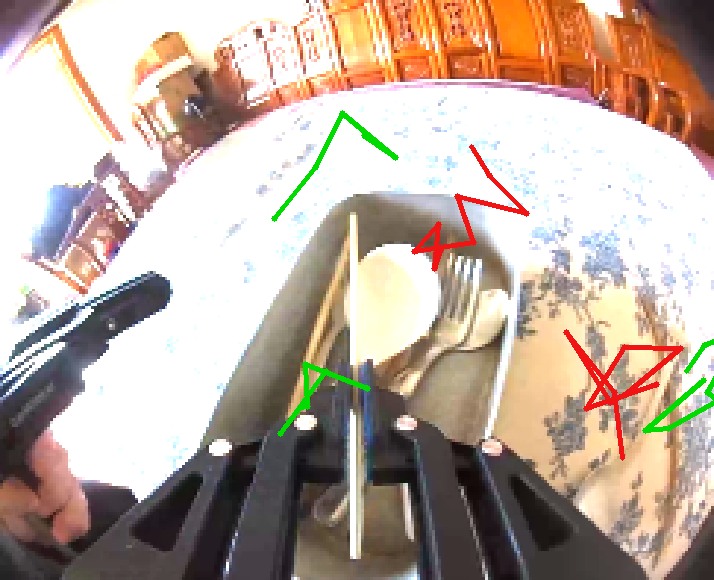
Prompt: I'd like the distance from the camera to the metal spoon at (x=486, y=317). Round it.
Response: 15 cm

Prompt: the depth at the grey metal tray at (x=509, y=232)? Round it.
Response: 14 cm

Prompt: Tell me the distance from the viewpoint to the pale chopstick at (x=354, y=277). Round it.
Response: 15 cm

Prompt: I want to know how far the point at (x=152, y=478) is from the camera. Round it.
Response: 16 cm

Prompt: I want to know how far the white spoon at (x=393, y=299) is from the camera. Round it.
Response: 15 cm

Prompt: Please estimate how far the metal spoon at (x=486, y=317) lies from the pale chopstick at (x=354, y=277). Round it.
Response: 8 cm

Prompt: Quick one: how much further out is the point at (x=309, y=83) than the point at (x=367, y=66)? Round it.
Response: 17 cm

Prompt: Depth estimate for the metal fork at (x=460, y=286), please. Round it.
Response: 16 cm

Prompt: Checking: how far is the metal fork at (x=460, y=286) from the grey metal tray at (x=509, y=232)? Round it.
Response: 5 cm

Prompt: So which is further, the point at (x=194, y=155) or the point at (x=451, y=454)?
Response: the point at (x=194, y=155)

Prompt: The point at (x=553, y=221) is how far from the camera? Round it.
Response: 18 cm

